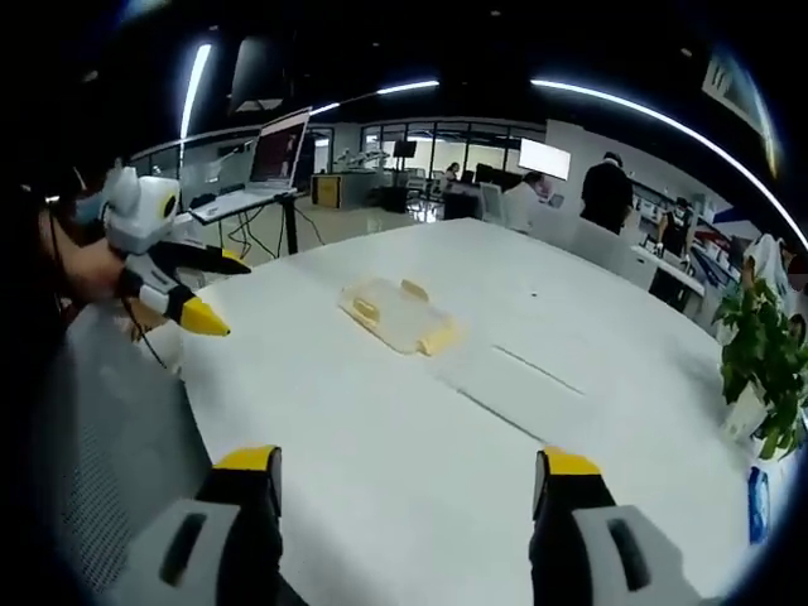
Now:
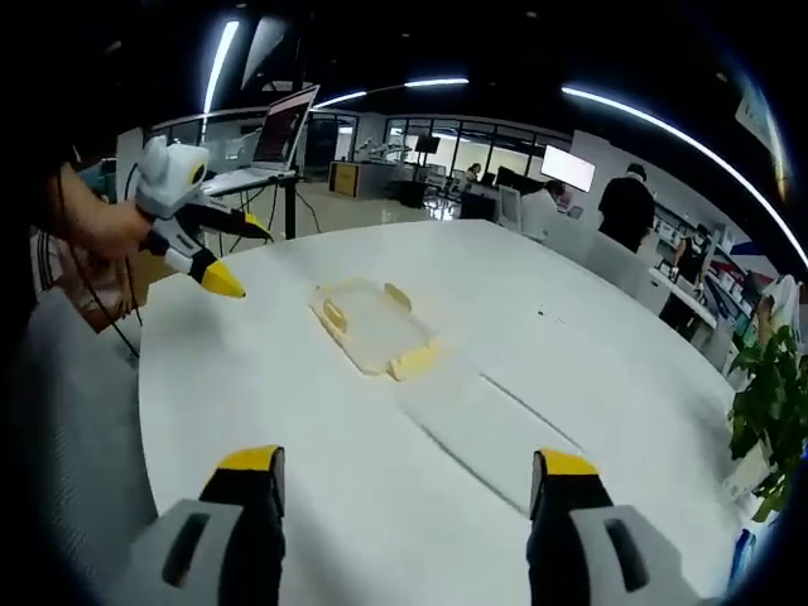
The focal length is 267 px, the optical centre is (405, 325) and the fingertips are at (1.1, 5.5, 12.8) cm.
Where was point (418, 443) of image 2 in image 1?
[455, 401]
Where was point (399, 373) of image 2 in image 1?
[429, 349]
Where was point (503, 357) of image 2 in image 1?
[511, 332]
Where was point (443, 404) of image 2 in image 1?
[470, 371]
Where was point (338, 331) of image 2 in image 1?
[372, 322]
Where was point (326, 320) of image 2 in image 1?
[357, 314]
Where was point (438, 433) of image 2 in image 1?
[472, 393]
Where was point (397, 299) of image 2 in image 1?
[414, 293]
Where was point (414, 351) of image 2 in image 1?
[438, 332]
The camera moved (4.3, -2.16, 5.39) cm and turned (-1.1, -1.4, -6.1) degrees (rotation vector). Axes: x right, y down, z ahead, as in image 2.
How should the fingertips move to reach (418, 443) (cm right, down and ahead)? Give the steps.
Match in image 1: (455, 401)
Lens distortion: too large to triangulate
Depth by eye ~ 21.8 cm
Right of the camera ~ 1.2 cm
Down from the camera ~ 10.4 cm
Offset = (right, down, depth) - fingertips = (1.2, 10.4, 21.8) - (1.1, 5.5, 12.8) = (0.1, 4.9, 9.0) cm
Between the fingers? no
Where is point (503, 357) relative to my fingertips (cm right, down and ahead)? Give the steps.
Match in image 1: (511, 332)
Lens distortion: too large to triangulate
Depth by eye ~ 33.0 cm
Right of the camera ~ 12.8 cm
Down from the camera ~ 4.3 cm
Offset = (right, down, depth) - fingertips = (12.8, 4.3, 33.0) - (1.1, 5.5, 12.8) = (11.7, -1.2, 20.2) cm
Between the fingers? no
